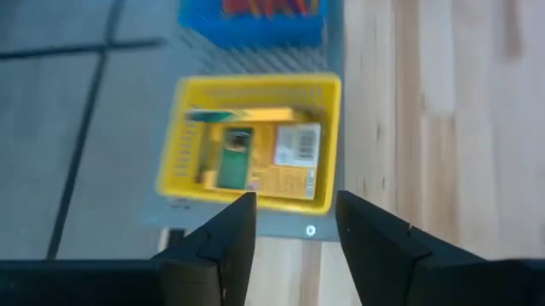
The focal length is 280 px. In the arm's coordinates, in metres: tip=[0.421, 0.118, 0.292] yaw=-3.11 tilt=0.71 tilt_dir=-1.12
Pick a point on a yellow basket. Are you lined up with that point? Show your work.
Yellow basket: pixel (184, 145)
Where the gripper would land, going straight down: (354, 227)
Offset right in the picture ≈ -0.138 m
Offset up in the picture ≈ 0.072 m
Picture right, in the arm's axes = (cos(yaw), sin(yaw)) = (cos(-3.11), sin(-3.11)) = (-1.000, -0.032)
Picture up, in the arm's axes = (-sin(yaw), cos(yaw)) = (0.032, -1.000)
Move = offset right · picture right + offset up · picture up = -0.138 · (-1.000, -0.032) + 0.072 · (0.032, -1.000) = (0.140, -0.068) m
New position = tip + move = (0.421, 0.118) + (0.140, -0.068) = (0.561, 0.050) m
Length of the move = √(0.140² + (-0.068)²) = 0.156 m
Lined up (within 0.02 m)? 0.156 ≥ 0.02, so no
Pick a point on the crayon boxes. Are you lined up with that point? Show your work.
Crayon boxes: pixel (255, 160)
Where the gripper would land, going straight down: (354, 227)
Offset right in the picture ≈ -0.074 m
Offset up in the picture ≈ 0.057 m
Picture right, in the arm's axes = (cos(yaw), sin(yaw)) = (cos(-3.11), sin(-3.11)) = (-1.000, -0.032)
Picture up, in the arm's axes = (-sin(yaw), cos(yaw)) = (0.032, -1.000)
Move = offset right · picture right + offset up · picture up = -0.074 · (-1.000, -0.032) + 0.057 · (0.032, -1.000) = (0.076, -0.055) m
New position = tip + move = (0.421, 0.118) + (0.076, -0.055) = (0.497, 0.063) m
Length of the move = √(0.076² + (-0.055)²) = 0.094 m
Lined up (within 0.02 m)? 0.094 ≥ 0.02, so no
